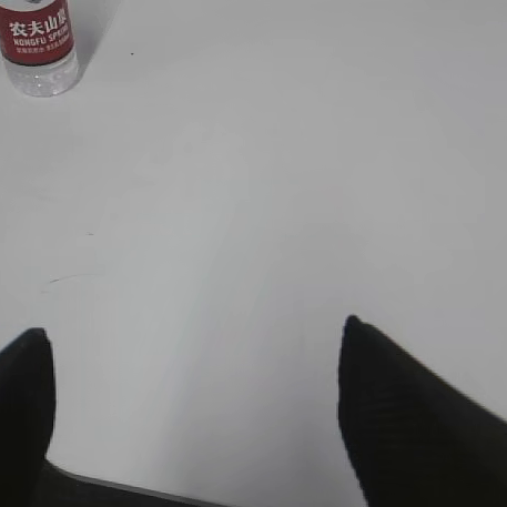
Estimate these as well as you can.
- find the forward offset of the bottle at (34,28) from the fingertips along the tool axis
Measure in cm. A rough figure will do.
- Only counting the approach direction, the bottle at (34,28) is forward of the fingertip plane by 36 centimeters.
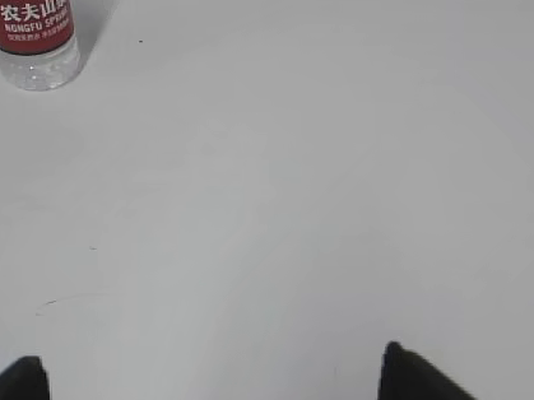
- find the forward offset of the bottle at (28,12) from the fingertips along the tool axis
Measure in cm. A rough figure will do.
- Only counting the approach direction, the bottle at (28,12) is forward of the fingertip plane by 36 centimeters.
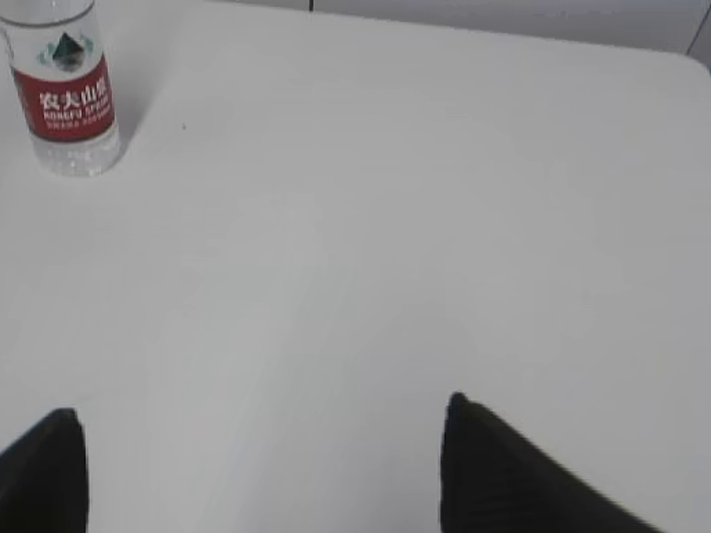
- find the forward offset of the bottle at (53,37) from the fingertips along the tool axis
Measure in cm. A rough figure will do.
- Only counting the approach direction, the bottle at (53,37) is forward of the fingertip plane by 35 centimeters.
